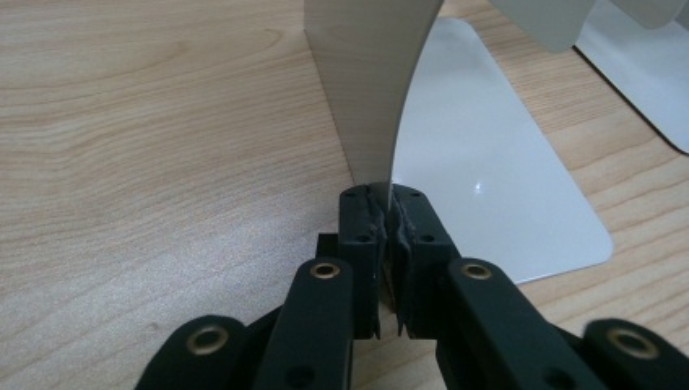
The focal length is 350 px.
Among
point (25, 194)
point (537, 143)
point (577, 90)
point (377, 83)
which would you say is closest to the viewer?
point (377, 83)

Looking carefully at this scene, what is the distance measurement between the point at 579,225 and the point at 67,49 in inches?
8.25

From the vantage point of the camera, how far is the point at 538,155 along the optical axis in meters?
0.142

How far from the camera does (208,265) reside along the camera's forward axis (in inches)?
4.06

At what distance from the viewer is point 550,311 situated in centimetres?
10.8

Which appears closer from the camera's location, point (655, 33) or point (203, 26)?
point (203, 26)

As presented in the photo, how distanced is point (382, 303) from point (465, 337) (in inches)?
1.19

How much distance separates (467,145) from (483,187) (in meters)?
0.020

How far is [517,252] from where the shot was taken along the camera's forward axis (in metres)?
0.118

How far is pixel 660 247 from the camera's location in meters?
0.126

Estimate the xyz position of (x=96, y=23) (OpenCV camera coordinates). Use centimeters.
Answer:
(-10.8, -7.5, 15.2)

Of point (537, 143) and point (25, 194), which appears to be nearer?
point (25, 194)

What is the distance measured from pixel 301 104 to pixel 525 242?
9.7 cm

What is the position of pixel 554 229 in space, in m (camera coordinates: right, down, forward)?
(0.074, 0.012, 0.124)

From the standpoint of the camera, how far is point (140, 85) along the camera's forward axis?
0.136 m

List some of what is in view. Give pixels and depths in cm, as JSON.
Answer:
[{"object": "thin pale plate", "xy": [369, 90], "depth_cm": 8.7}, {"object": "wooden table", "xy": [147, 138], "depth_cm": 12.4}]

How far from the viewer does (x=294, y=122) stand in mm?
136

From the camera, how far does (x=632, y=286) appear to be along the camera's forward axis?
116mm
